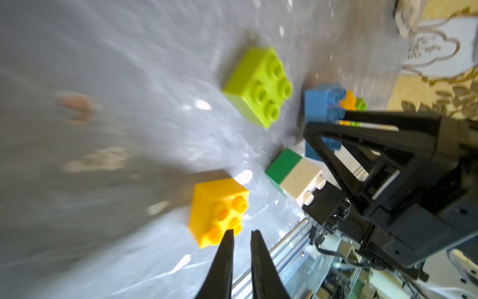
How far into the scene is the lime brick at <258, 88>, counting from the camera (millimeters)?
88 mm
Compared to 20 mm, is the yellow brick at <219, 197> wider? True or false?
true
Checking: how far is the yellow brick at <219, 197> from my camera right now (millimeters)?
99 mm
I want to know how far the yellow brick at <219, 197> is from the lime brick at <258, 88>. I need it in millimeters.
62 mm
